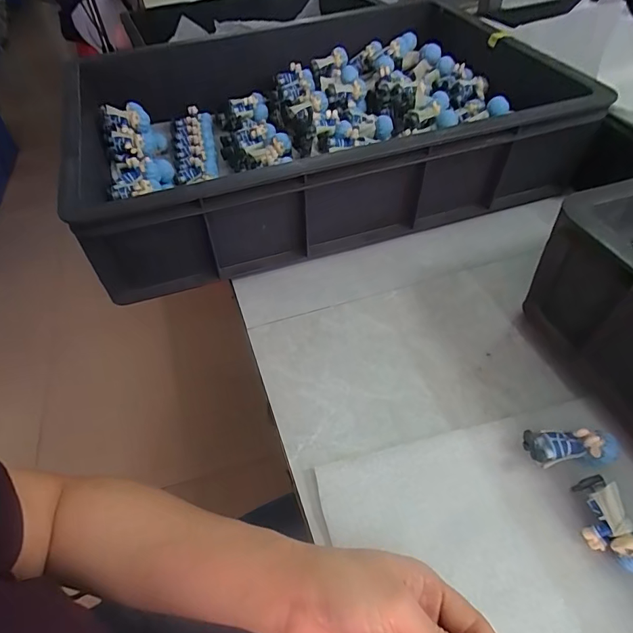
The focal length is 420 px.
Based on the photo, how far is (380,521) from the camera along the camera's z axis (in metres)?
0.305

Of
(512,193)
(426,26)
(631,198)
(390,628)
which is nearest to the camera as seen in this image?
(390,628)

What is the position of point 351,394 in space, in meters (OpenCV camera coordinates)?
(0.032, 0.072, 0.382)

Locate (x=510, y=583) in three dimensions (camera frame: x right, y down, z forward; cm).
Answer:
(13.1, 18.1, 27.9)

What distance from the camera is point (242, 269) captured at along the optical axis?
1.565ft

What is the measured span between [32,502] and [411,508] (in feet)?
0.860

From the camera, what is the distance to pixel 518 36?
63.1 centimetres

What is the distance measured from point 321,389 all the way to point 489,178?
32.8 cm

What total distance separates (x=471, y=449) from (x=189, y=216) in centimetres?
32.1

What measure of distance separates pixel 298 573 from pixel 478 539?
152mm

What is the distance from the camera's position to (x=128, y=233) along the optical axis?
1.265ft

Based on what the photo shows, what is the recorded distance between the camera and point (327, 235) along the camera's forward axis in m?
0.496

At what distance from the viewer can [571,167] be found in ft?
1.854

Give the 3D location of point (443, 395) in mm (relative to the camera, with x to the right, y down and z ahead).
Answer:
(114, 72, 379)

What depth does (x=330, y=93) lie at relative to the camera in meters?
0.630

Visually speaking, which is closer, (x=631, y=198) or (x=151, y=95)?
(x=631, y=198)

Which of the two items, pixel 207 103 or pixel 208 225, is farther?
pixel 207 103

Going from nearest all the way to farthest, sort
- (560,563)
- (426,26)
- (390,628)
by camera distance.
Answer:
(390,628) → (560,563) → (426,26)

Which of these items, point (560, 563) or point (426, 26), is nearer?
point (560, 563)

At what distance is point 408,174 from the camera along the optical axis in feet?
1.529

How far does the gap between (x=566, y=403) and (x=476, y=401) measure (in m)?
0.076

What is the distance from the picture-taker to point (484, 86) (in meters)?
0.654

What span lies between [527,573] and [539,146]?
1.556 feet
